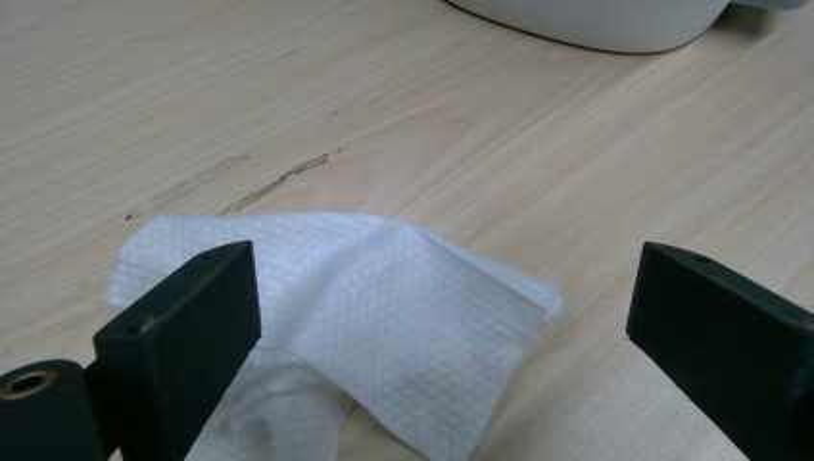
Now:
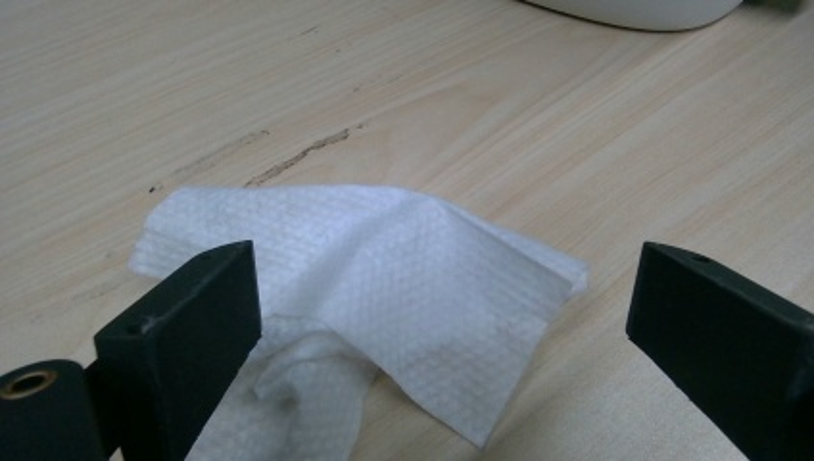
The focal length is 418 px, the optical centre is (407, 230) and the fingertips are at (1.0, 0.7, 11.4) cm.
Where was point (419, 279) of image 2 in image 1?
[395, 308]
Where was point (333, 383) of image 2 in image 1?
[307, 416]
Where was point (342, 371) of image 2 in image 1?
[318, 403]
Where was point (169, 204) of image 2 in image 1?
[145, 234]
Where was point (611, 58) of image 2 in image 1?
[586, 80]
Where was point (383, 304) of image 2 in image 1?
[358, 334]
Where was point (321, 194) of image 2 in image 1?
[297, 223]
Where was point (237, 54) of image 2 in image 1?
[218, 78]
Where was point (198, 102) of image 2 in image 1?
[178, 127]
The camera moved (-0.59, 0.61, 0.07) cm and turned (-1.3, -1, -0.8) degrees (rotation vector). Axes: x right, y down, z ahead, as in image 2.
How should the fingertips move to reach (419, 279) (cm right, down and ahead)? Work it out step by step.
Match in image 1: (395, 308)
Lens distortion: small
With the camera's turn undone = (395, 308) rotated by (1.3, 1, 0.8) degrees = (401, 298)
Disparity in y = 298 − 279 = 19 px
Pixels from centre = 298 − 230 = 68 px
Depth = (focal length × move down − pixels from centre × move ahead) ÷ disparity = (418 × 0.61 − 68 × 0.07) ÷ 19 = (254.98 − 4.76) ÷ 19 = 250.22 ÷ 19 = 13.2 cm
Right of the camera = (x − centre x) × depth ÷ focal length = (419 − 407) × 13.2 ÷ 418 = 0.4 cm
Down from the camera = (y − centre y) × depth ÷ focal length = (279 − 230) × 13.2 ÷ 418 = 1.5 cm
Offset = (right, down, depth) − fingertips = (0.4, 1.5, 13.2) − (1.0, 0.7, 11.4) = (-0.6, 0.8, 1.8) cm
Between the fingers? no
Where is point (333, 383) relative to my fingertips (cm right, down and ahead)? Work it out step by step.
Match in image 1: (307, 416)
Lens distortion: small
With the camera's turn undone = (307, 416) rotated by (1.3, 1, 0.8) degrees = (313, 403)
Disparity in x = 313 − 333 = -20 px
Pixels from centre = 313 − 407 = -94 px
Depth = (focal length × move right − pixels from centre × move ahead) ÷ disparity = (418 × (-0.59) − (-94) × 0.07) ÷ (-20) = (-246.62 − (-6.58)) ÷ (-20) = -240.04 ÷ (-20) = 12.0 cm
Right of the camera = (x − centre x) × depth ÷ focal length = (333 − 407) × 12.0 ÷ 418 = -2.1 cm
Down from the camera = (y − centre y) × depth ÷ focal length = (383 − 230) × 12.0 ÷ 418 = 4.4 cm
Offset = (right, down, depth) − fingertips = (-2.1, 4.4, 12.0) − (1.0, 0.7, 11.4) = (-3.1, 3.7, 0.6) cm
Between the fingers? no
